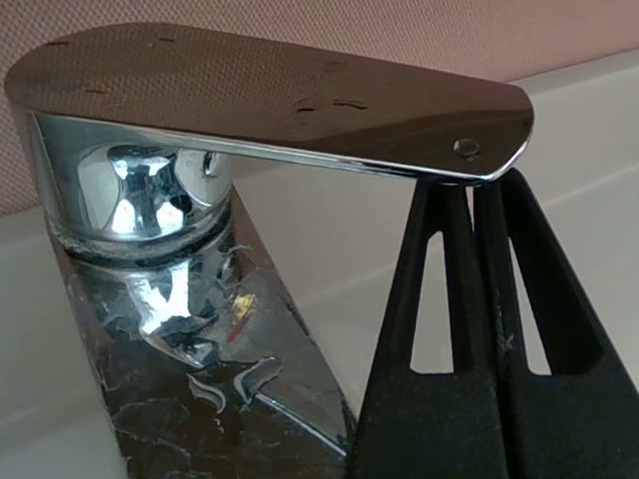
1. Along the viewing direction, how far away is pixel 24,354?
295 mm.
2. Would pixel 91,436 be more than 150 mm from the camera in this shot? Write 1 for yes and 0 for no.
1
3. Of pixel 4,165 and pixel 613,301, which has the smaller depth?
Pixel 4,165.
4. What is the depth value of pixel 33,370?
299 mm.
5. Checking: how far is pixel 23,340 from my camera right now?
293 mm.
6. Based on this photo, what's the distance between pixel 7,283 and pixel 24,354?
37 mm.
